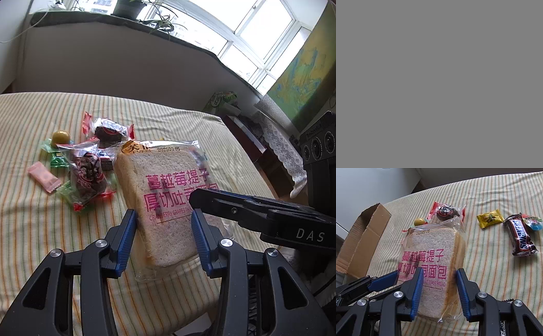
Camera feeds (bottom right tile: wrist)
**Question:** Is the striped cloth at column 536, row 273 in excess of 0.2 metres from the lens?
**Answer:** no

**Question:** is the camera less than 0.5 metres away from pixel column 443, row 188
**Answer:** yes

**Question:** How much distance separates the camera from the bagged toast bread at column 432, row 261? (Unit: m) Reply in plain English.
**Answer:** It's about 0.124 metres away.

